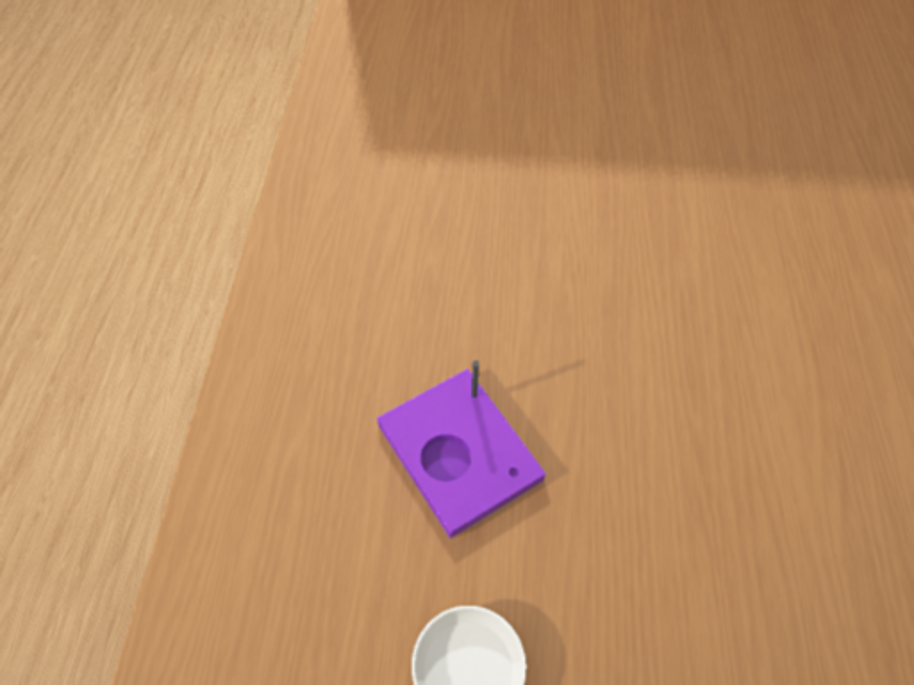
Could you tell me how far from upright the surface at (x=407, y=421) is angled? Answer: 90 deg.
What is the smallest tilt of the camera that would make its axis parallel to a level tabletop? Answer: 57 deg.
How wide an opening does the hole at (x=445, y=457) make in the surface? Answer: 0.033 meters.
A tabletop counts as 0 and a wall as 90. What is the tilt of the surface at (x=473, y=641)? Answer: 0 deg.
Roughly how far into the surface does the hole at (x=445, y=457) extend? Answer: 0.010 meters.
